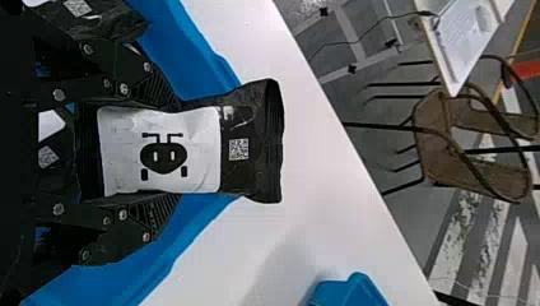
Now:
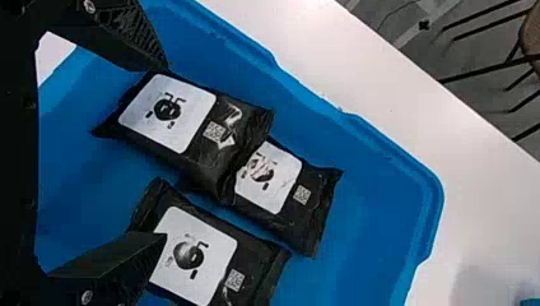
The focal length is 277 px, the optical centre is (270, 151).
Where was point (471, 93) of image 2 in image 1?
[372, 145]
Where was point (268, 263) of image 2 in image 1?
hidden
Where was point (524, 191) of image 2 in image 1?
[355, 204]
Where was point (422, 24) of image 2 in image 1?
[350, 68]
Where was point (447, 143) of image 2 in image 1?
[310, 141]
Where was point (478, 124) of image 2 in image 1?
[341, 138]
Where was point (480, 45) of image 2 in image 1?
[391, 110]
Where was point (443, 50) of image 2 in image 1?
[364, 102]
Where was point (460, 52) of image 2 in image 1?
[375, 109]
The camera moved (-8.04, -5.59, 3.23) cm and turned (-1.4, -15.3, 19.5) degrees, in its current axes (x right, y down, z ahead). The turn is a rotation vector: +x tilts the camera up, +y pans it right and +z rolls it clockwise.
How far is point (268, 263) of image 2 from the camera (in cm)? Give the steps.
Match in image 1: hidden, so can't triangulate
Depth ≈ 24.6 cm
